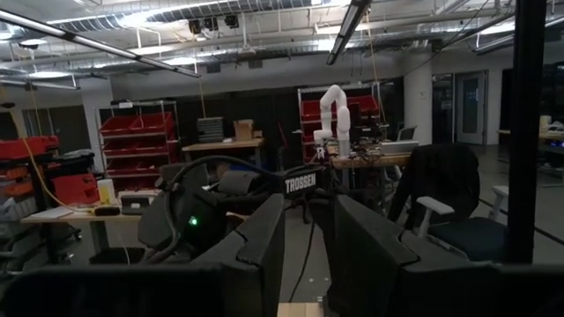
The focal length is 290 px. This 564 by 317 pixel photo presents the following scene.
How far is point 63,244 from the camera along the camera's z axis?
270.1 centimetres

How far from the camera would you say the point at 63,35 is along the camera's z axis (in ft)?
9.325

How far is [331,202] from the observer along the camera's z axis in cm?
54.9

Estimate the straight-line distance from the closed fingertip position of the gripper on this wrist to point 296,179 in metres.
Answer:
0.359

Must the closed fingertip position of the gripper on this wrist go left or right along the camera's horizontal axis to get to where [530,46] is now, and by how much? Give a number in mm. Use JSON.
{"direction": "right", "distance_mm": 447}

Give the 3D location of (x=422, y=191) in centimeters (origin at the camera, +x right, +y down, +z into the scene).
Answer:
(101.7, 22.4, 208.0)

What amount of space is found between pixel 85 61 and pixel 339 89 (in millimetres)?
4789

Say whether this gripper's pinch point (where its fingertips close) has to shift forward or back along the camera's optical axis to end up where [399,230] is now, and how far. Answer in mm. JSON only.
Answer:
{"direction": "back", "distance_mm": 37}

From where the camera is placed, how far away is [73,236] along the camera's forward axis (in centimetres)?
309.8

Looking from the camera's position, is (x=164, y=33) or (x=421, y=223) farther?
(x=164, y=33)

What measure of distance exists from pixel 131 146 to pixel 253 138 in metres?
1.951

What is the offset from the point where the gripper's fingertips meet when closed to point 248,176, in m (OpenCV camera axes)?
(-0.057, 0.001, 0.265)

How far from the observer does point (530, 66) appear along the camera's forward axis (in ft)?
1.739

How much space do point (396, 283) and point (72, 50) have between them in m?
6.012

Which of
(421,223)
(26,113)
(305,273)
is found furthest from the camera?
(26,113)

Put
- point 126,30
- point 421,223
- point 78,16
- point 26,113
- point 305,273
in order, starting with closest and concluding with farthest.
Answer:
point 421,223, point 305,273, point 78,16, point 126,30, point 26,113

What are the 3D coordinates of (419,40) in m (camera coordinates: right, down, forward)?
(2.456, -2.167, 5.100)

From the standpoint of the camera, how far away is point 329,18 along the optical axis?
14.489ft

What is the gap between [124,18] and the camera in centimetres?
373.7

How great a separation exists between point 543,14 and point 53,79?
6628 mm

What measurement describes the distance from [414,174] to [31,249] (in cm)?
311.2

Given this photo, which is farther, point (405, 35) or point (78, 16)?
point (405, 35)

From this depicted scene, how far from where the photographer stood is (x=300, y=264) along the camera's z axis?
270.5 cm

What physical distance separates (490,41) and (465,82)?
807 millimetres

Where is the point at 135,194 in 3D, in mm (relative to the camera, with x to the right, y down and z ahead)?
(-1071, 239, 2045)

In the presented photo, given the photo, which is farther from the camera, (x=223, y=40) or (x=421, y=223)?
(x=223, y=40)

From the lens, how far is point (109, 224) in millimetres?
2961
